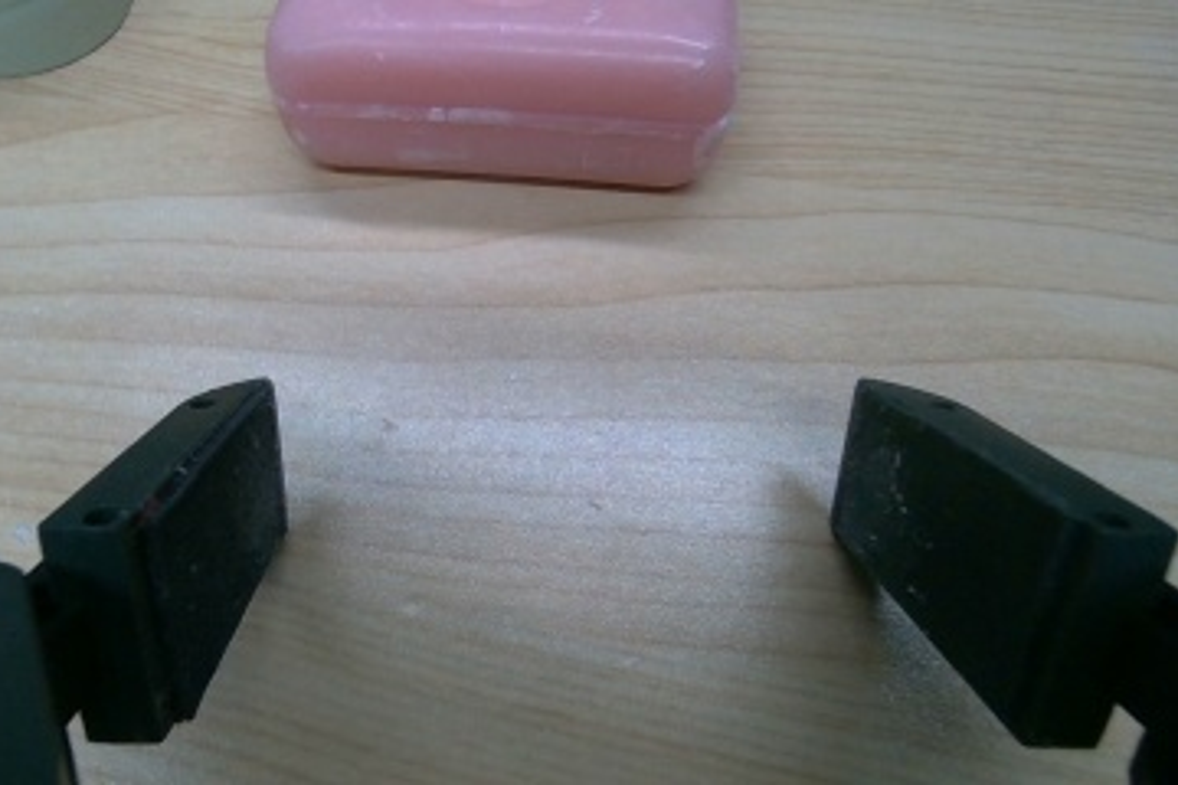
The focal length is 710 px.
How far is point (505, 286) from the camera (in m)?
0.122
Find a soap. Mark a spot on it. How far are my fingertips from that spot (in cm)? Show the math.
Where the fingertips would meet: at (555, 433), depth ≈ 11.2 cm
Soap: at (574, 89), depth ≈ 11.0 cm
Ahead = object depth - fingertip depth = 11.0 - 11.2 = -0.2 cm
Right of the fingertips ≈ 0.3 cm
Down from the fingertips ≈ -5.3 cm
Distance = √(ahead² + right² + down²) = √((-0.2)² + 0.3² + (-5.3)²) = 5.3 cm
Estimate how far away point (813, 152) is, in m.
0.135
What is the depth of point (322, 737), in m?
0.091
